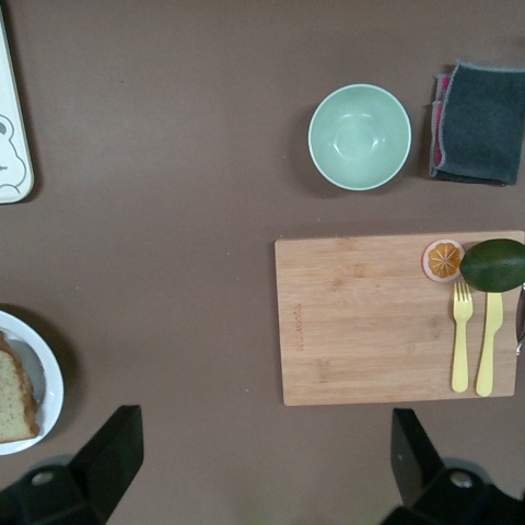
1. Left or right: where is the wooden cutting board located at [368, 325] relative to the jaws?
Should be right.
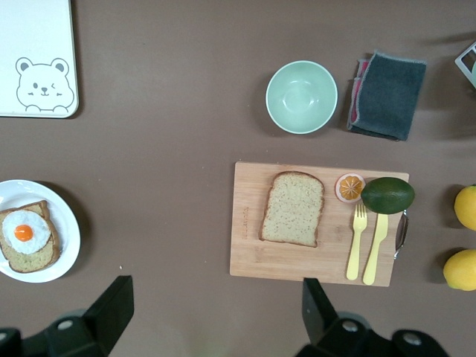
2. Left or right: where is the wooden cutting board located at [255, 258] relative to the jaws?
Should be right.
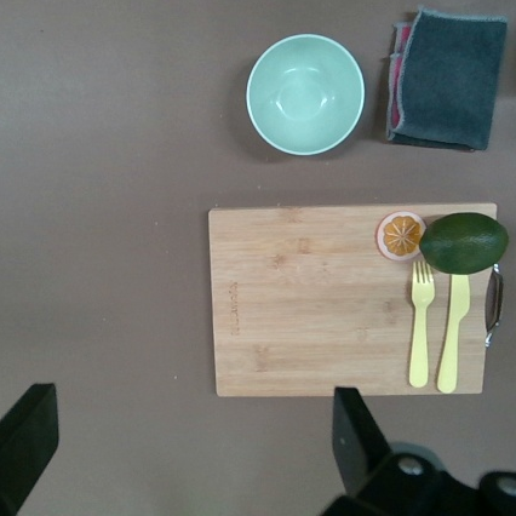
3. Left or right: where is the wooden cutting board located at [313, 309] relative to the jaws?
Should be right.
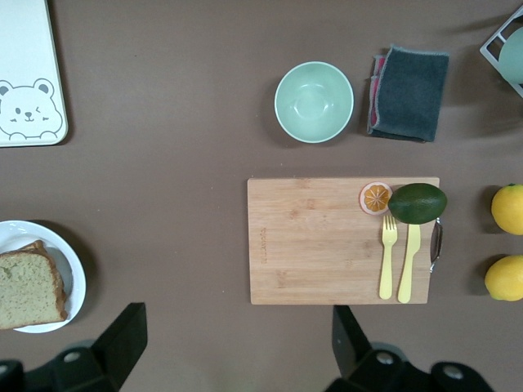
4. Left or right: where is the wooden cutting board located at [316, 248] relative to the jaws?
Should be right.
